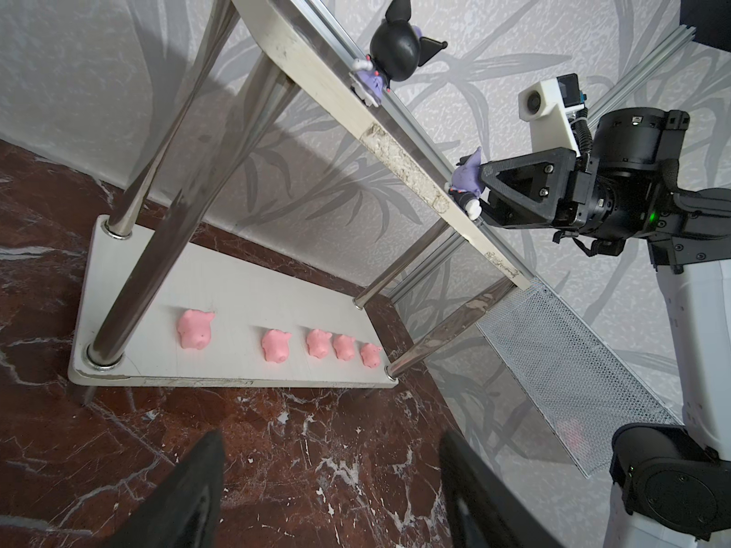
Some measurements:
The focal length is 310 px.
Estimate the distance between the camera and the spot at 428,256.
=> 1.034 meters
how far is it the spot at 671,170 to the spot at 481,129
=> 0.484 meters
How distant is the spot at 391,289 from the spot at 420,247?
=> 0.469 meters
How far does the camera sit from the spot at 420,247?
=> 0.621 meters
